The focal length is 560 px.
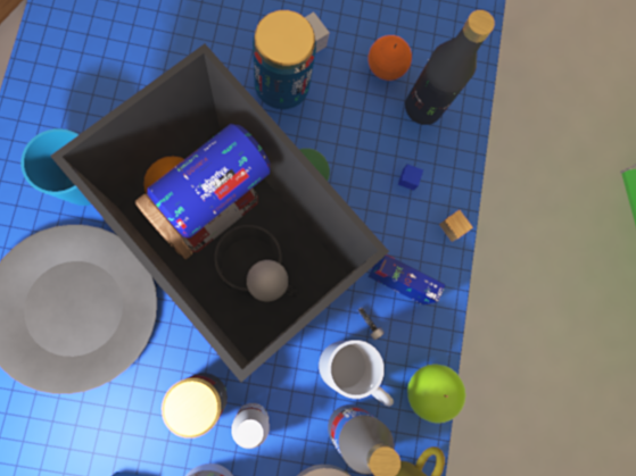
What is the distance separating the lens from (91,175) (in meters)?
0.652

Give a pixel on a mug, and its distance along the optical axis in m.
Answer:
(354, 369), 0.772 m

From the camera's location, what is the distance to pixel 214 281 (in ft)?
2.551

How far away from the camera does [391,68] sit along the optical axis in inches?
31.96

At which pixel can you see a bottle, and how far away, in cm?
(363, 442), 58.7 cm

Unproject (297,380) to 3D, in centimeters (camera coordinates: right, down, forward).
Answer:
(-2.8, 19.5, 76.7)

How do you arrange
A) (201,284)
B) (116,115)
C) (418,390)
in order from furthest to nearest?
1. (201,284)
2. (418,390)
3. (116,115)

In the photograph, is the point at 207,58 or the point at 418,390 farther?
the point at 418,390

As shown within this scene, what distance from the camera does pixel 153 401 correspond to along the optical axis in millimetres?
744

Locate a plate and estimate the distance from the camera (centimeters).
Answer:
[68,309], 75.2 centimeters

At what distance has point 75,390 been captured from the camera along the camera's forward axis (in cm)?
72.0

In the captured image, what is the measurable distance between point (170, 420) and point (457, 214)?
0.470 meters

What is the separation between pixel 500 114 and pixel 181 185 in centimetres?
139.1

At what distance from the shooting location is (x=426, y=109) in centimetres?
80.2

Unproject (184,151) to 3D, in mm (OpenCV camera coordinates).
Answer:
(-189, -123, 797)

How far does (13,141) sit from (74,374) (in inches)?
13.33

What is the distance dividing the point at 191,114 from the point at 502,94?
4.265 feet

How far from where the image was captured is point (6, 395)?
729mm

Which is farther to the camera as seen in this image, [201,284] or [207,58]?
[201,284]

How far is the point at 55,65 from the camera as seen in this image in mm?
815

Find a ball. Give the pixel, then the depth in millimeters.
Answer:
(267, 281), 653 millimeters
